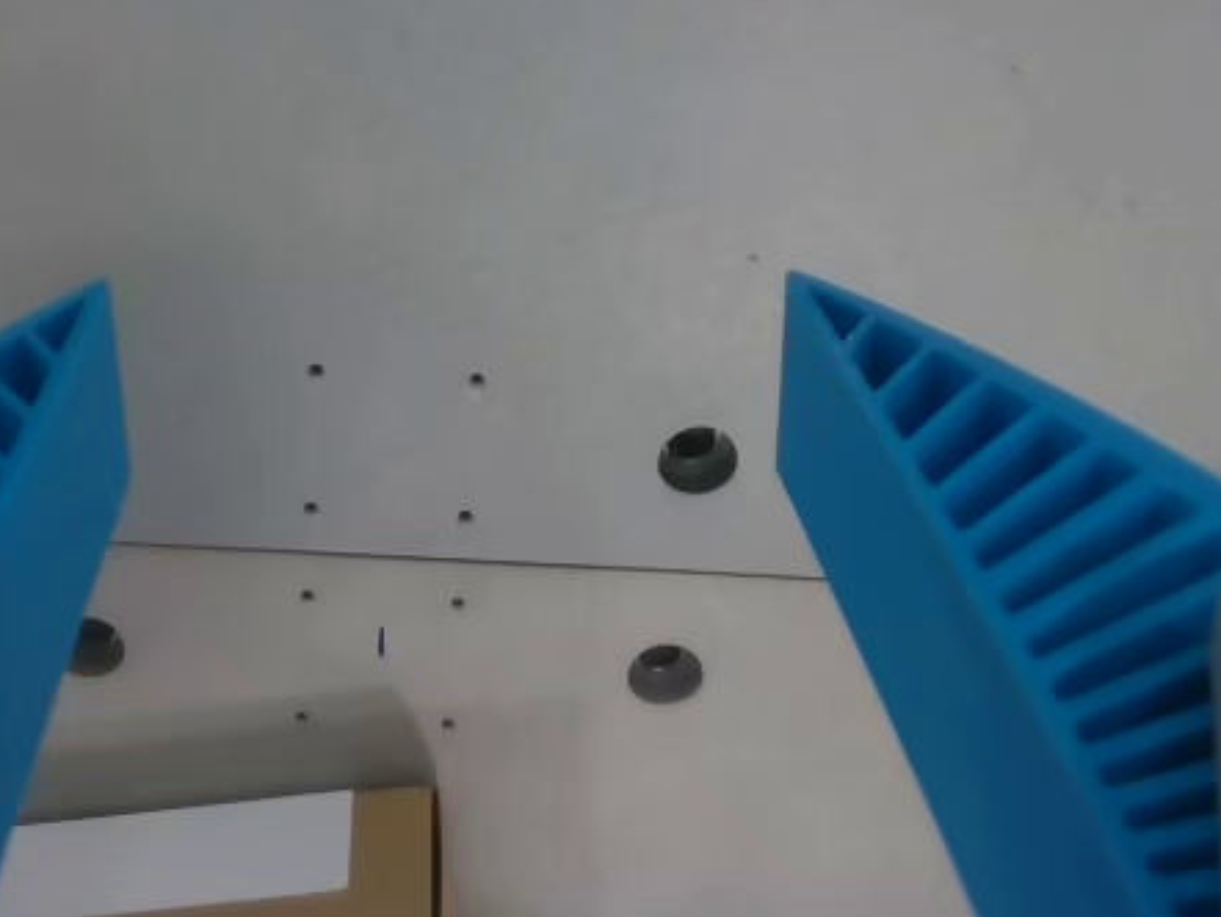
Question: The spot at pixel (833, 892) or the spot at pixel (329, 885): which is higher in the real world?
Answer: It's the spot at pixel (329, 885).

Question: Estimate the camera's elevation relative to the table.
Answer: It's 33.0 cm up.

